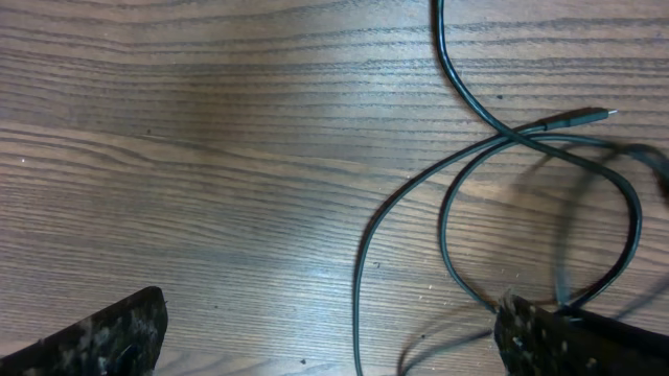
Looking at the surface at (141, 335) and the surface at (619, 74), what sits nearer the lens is the surface at (141, 335).
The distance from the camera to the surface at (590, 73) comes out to 200 millimeters.
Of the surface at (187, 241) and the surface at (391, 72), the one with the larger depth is the surface at (187, 241).
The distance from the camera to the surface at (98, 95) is 190 millimeters.
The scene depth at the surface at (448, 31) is 188 millimeters.
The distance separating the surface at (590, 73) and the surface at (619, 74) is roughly 18 millimeters.
